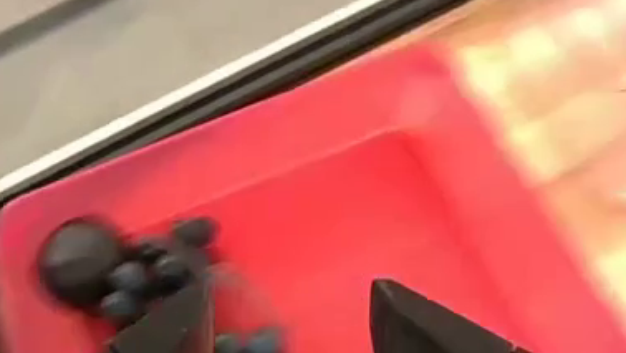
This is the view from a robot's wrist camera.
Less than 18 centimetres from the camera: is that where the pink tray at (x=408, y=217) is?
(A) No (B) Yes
A
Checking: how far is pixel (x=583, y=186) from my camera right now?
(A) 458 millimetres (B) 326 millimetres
B
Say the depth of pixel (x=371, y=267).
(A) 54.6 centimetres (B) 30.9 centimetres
B
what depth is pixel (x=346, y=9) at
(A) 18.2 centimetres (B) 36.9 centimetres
B
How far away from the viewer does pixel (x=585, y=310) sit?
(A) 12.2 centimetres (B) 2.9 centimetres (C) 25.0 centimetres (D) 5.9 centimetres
C
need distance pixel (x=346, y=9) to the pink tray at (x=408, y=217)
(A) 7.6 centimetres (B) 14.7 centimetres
B
